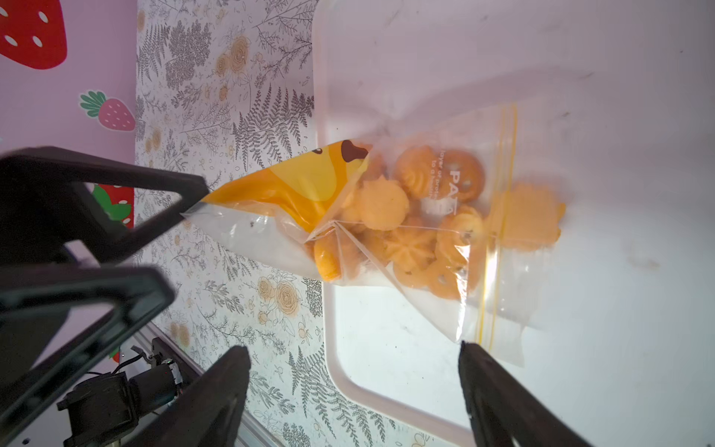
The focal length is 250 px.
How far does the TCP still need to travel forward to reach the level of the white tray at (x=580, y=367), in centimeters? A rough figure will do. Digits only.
4
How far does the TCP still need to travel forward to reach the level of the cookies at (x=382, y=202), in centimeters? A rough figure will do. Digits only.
10
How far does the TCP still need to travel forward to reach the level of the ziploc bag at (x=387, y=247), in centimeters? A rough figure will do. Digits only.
9
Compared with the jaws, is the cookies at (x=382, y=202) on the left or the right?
right
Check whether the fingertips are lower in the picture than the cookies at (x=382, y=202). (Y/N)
Y.
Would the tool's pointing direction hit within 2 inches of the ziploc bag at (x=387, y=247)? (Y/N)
Y.
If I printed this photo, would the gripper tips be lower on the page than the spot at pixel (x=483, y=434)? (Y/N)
N.
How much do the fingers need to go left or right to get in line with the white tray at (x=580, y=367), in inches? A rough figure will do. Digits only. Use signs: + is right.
+6
